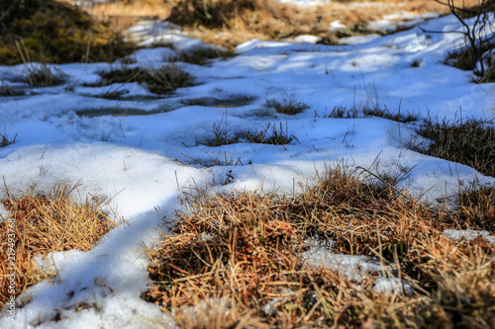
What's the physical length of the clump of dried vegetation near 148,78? 634 mm
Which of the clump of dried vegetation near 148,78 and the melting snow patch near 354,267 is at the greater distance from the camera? the clump of dried vegetation
